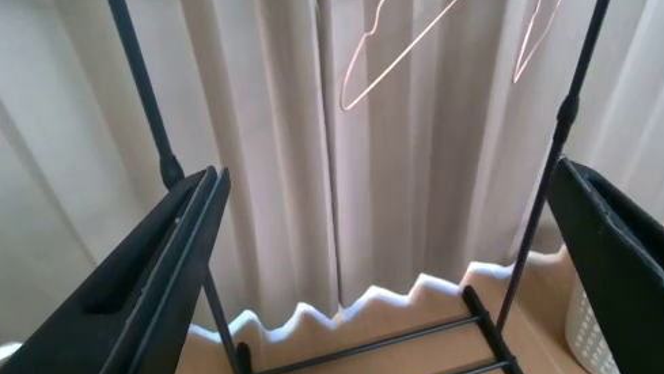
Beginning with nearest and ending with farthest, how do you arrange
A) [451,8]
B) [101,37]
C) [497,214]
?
[101,37]
[451,8]
[497,214]

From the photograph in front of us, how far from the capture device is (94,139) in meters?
0.941

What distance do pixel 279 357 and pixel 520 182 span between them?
0.894 meters

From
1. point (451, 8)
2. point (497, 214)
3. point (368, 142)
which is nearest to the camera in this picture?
point (451, 8)

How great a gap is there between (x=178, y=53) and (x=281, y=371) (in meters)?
0.919

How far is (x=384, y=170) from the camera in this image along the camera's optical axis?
116.0 centimetres

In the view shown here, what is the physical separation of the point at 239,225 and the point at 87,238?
0.345 m

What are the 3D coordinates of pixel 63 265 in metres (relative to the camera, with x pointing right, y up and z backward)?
(-0.674, -0.198, -1.136)

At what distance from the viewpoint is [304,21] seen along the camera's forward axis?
842 mm

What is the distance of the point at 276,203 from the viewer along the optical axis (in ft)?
3.701

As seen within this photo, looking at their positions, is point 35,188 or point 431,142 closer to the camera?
point 35,188

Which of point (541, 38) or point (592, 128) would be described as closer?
point (541, 38)

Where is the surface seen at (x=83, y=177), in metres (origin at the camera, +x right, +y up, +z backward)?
(-0.531, 0.020, -0.974)

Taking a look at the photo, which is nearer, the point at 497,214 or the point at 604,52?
the point at 604,52

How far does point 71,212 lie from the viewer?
100.3 cm

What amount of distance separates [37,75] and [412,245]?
98.9 cm

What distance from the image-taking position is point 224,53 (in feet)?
2.758

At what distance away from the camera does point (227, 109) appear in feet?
3.002

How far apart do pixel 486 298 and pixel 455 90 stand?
757 mm

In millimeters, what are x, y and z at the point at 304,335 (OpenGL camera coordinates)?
(-86, -468, -1401)

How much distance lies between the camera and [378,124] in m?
1.080

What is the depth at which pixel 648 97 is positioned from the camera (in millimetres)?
1188

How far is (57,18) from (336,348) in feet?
3.551
